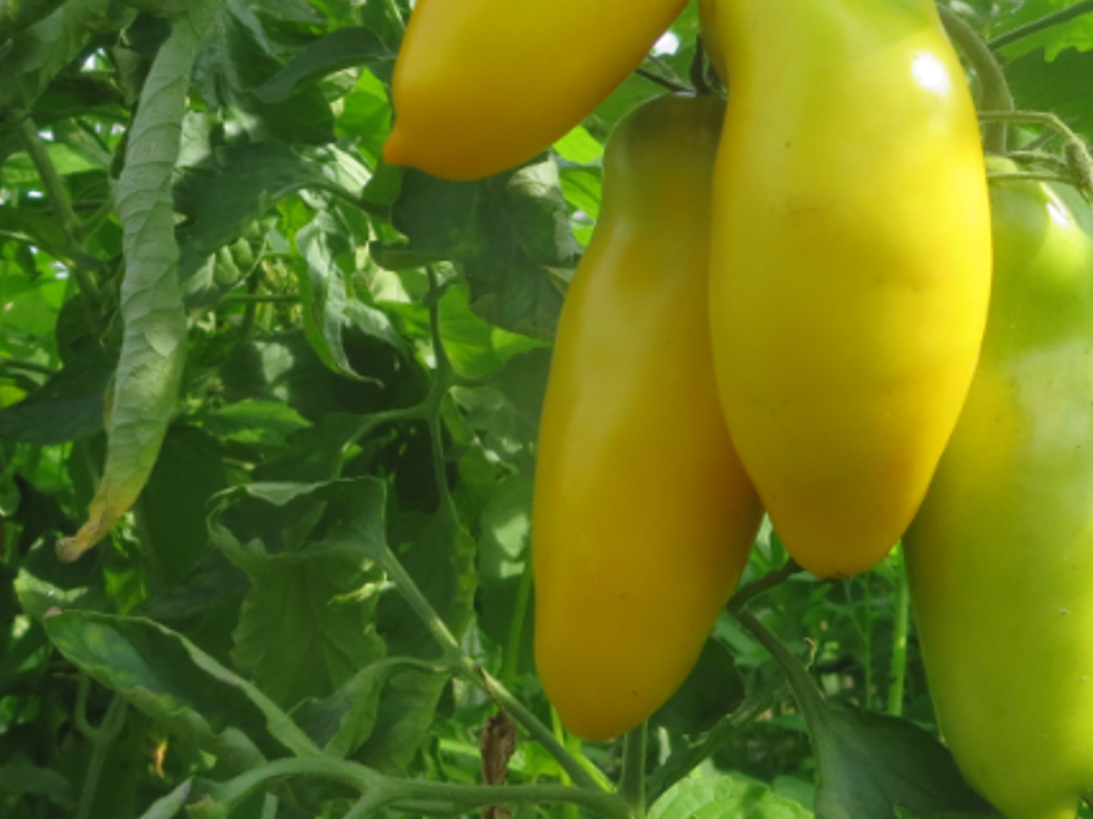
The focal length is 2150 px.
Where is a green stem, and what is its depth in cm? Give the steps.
Position in the image: (423, 792)
Opposite edges: (223, 787), (623, 807)
Size in pixels = √((623 − 223)² + (807 − 787)²) = 400 px
Real size ≈ 7.6 cm
Distance = focal length × real size ÷ size in pixels = 2150 × 7.6 ÷ 400 = 40.9 cm
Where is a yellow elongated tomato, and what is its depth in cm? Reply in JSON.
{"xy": [1043, 531], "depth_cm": 35.9}
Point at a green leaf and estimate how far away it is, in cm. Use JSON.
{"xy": [152, 172], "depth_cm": 37.8}
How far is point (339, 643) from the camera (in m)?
0.467
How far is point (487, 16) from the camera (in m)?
0.332
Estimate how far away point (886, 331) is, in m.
0.323
